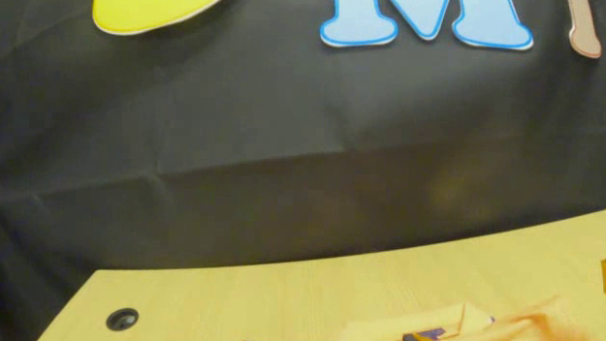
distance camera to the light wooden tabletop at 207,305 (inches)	15.1
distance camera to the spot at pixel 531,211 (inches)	19.2
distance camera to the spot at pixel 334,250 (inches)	19.8
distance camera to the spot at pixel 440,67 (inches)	16.6
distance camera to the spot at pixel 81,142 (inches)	18.1
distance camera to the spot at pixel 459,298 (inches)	13.3
